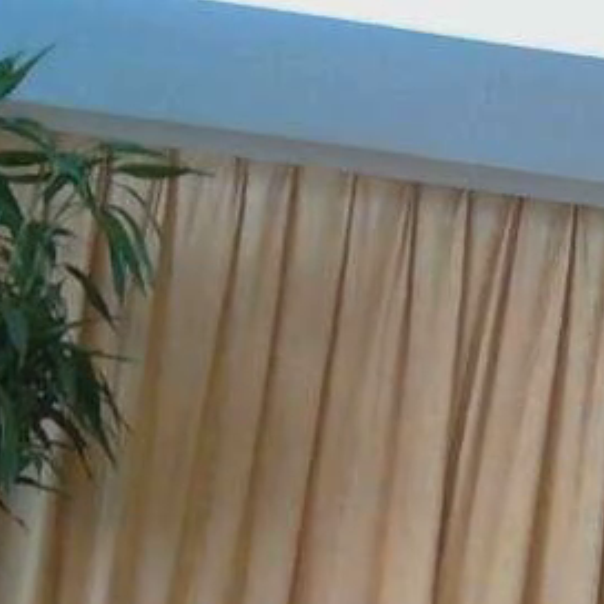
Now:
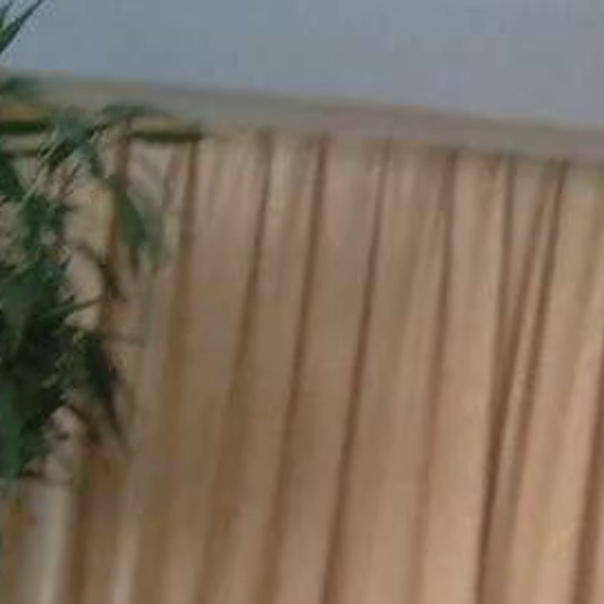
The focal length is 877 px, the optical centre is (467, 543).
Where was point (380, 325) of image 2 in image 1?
[347, 346]
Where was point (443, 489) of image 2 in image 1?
[402, 500]
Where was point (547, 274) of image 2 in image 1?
[502, 303]
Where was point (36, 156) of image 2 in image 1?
[30, 184]
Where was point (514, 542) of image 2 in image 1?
[467, 551]
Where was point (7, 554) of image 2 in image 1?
out of view
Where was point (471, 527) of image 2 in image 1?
[429, 535]
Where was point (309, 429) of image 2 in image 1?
[279, 441]
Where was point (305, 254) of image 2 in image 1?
[277, 277]
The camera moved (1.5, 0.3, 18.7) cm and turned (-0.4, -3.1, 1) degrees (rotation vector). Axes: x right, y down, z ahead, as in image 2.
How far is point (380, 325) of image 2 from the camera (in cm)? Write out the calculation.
Same point in image 1: (347, 346)
Lens distortion: small
Without the rotation = (347, 346) rotated by (0.4, 3.1, -1) degrees = (391, 342)
Disparity in y = 342 - 325 = 17 px
Pixels from centre = 342 - 543 = -201 px
Depth = (focal length * move down - pixels from centre * move ahead) / disparity = (877 * 0.3 - (-201) * 18.7) / 17 = (263.1 - (-3758.7)) / 17 = 4021.8 / 17 = 236.6 cm
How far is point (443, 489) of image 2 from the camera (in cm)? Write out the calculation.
Same point in image 1: (402, 500)
Lens distortion: small
Without the rotation = (402, 500) rotated by (0.4, 3.1, -1) degrees = (449, 495)
Disparity in x = 449 - 443 = 6 px, too small to triangulate
Depth ≈ 235.6 cm
